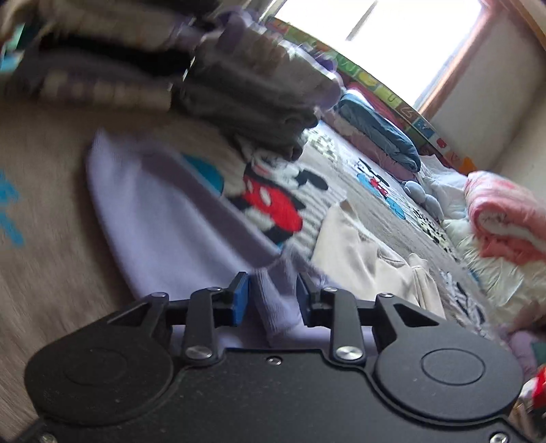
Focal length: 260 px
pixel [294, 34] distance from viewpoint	4 feet
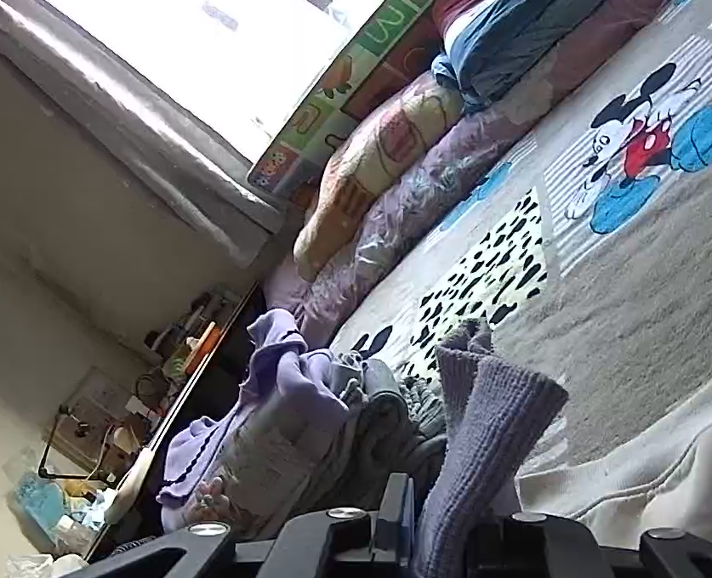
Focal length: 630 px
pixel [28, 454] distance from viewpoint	6 feet
